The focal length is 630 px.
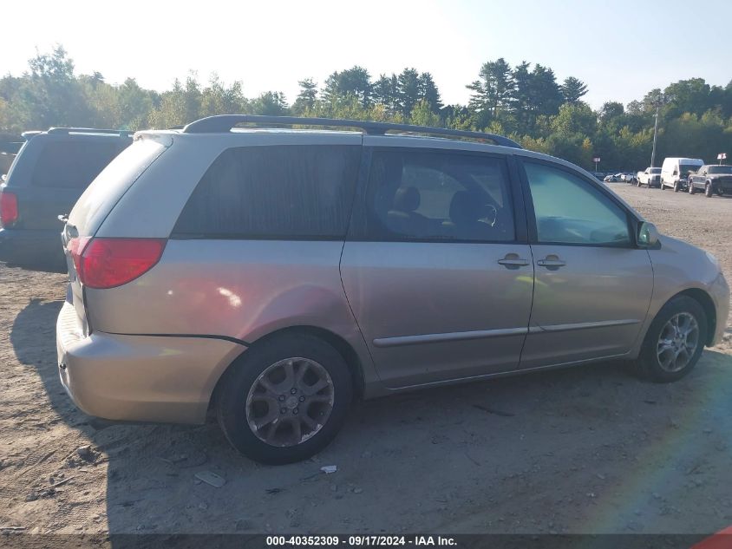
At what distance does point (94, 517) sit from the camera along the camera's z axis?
9.95 feet

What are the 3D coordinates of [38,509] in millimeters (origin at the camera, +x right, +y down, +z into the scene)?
(-1611, 1157, 3089)

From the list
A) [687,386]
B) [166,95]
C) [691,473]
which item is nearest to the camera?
[691,473]

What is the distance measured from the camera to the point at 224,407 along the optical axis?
334 centimetres

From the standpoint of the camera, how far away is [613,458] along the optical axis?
3.70 meters

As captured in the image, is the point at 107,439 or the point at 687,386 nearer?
the point at 107,439

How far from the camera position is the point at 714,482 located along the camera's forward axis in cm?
341

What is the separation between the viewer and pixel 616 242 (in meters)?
4.61

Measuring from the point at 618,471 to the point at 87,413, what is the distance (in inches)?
115

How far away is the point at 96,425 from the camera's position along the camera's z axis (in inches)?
138

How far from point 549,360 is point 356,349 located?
1.57 m

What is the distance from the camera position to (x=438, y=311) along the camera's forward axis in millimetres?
3830

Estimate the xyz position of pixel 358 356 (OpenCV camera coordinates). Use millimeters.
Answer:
(-43, 476, 3668)

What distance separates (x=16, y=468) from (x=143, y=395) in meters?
0.94

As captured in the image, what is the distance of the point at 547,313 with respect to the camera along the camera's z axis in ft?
13.9

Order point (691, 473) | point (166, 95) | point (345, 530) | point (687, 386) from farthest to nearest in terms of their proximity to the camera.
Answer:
point (166, 95)
point (687, 386)
point (691, 473)
point (345, 530)

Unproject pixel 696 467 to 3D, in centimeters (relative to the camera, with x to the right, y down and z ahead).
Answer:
(189, 110, 358)

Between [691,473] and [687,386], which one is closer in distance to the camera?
[691,473]

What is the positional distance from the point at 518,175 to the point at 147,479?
2977mm

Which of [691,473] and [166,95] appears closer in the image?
[691,473]

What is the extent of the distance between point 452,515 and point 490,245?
1719 millimetres

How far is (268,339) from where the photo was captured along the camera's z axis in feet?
11.1

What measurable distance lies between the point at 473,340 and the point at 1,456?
2.87m
